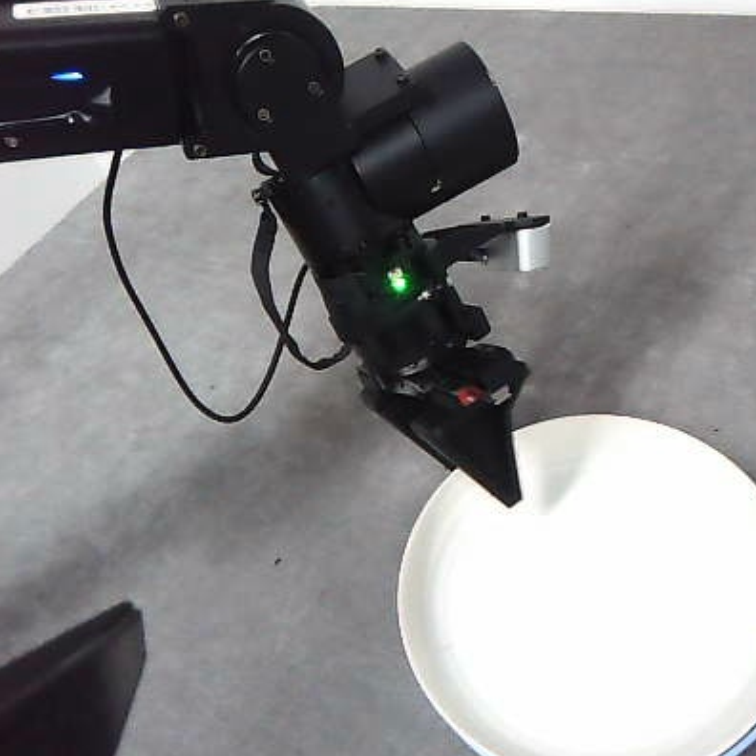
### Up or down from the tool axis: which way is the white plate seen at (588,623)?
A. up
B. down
B

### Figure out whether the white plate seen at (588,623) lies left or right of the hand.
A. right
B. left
A

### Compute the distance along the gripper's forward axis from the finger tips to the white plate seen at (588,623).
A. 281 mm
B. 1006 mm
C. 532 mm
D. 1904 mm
A

